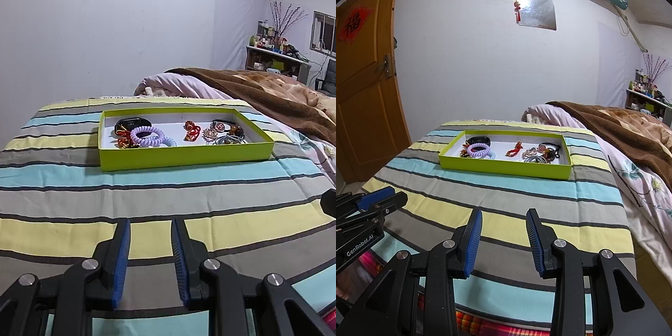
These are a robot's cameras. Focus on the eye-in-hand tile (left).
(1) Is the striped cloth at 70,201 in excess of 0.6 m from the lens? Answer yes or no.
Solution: no
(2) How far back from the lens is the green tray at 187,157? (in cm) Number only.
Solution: 29.4
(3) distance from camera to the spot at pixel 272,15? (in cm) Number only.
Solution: 195.1
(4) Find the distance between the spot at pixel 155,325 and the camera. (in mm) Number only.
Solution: 128
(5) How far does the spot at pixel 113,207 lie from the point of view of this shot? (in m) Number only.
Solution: 0.228
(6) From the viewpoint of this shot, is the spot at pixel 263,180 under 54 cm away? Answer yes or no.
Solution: yes
